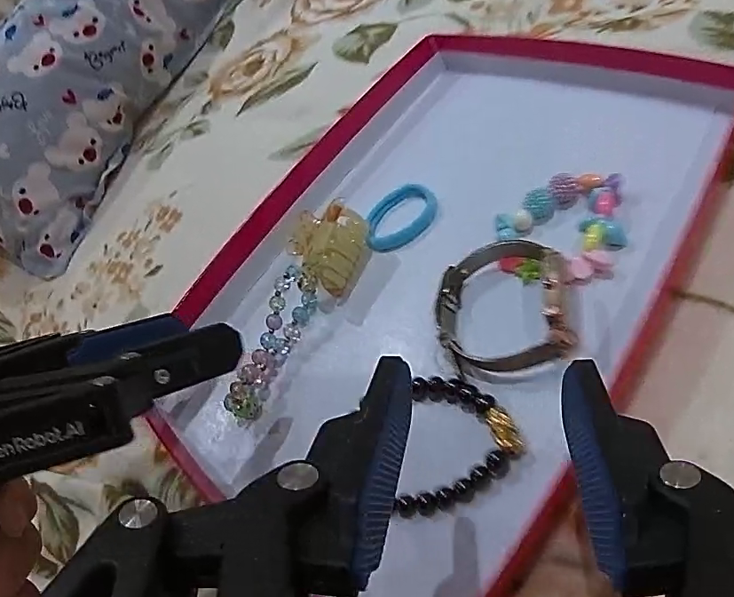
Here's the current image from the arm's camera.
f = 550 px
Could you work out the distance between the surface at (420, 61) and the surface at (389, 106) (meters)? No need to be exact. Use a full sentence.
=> A string stretched from the surface at (420, 61) to the surface at (389, 106) would measure 0.04m.
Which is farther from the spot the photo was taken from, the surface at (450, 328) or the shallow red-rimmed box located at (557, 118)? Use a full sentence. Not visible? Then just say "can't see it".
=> Comparing how far the surface at (450, 328) and the shallow red-rimmed box located at (557, 118) are from the camera, the farther is the shallow red-rimmed box located at (557, 118).
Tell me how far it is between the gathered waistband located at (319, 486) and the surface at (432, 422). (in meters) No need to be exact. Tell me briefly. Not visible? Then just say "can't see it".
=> can't see it
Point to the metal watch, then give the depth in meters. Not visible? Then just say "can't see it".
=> (459, 315), 0.23m
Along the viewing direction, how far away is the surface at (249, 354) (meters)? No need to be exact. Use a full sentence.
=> Seen from the camera, the surface at (249, 354) lies at a depth of 0.28m.
